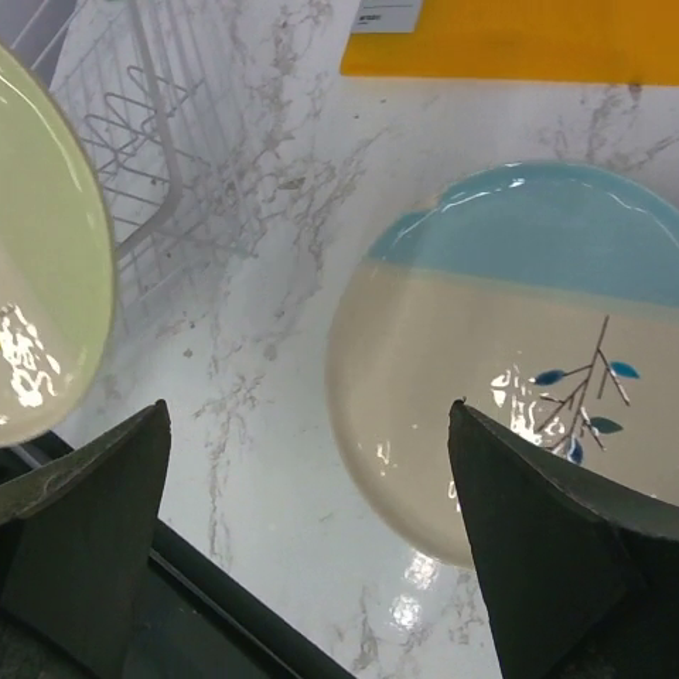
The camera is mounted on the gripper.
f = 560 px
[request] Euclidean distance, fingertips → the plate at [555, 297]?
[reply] Distance is 17.2 centimetres.
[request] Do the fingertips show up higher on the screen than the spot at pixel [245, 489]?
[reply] Yes.
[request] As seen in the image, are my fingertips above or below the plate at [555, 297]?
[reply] The fingertips appear below the plate at [555, 297] in the image.
